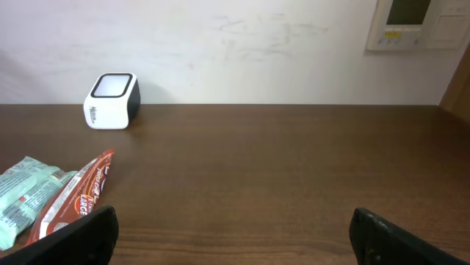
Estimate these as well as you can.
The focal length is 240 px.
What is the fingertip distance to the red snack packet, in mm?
294
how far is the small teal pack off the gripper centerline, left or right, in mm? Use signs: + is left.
257
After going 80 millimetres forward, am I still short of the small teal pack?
yes
